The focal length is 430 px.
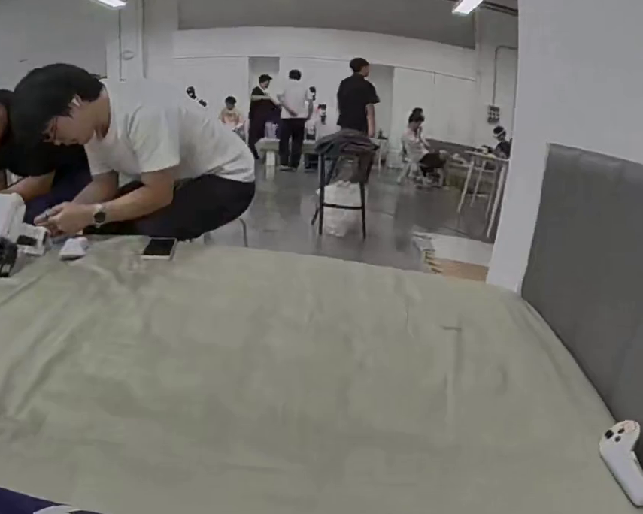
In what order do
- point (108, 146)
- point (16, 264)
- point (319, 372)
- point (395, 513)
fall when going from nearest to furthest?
point (395, 513) < point (319, 372) < point (16, 264) < point (108, 146)

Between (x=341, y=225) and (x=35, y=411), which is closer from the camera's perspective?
(x=35, y=411)

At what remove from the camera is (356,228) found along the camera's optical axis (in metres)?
3.336

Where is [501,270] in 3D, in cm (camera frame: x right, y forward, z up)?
(62.2, 143.3, -2.3)

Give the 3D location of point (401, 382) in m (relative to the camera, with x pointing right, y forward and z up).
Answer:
(0.120, 0.593, -0.172)

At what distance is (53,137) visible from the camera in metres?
1.002

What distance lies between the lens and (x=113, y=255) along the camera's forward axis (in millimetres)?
952

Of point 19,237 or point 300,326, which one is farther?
point 19,237

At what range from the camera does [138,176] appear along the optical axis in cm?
121.3

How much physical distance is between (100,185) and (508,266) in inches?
52.87

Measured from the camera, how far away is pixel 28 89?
3.025 ft

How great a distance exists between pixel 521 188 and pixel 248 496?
4.256 feet

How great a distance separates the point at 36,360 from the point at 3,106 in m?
1.122

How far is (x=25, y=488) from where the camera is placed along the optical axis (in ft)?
0.968

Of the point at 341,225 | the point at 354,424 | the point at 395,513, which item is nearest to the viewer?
the point at 395,513

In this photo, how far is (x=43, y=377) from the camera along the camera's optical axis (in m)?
0.464

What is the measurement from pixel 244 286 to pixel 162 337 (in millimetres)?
257

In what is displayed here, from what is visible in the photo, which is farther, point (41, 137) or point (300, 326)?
point (41, 137)

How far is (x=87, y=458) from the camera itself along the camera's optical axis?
0.355 metres

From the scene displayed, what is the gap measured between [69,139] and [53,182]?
1.367ft

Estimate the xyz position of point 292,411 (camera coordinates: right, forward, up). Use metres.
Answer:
(-0.031, 0.494, -0.184)

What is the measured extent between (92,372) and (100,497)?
8.78 inches

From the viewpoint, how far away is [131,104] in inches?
42.63
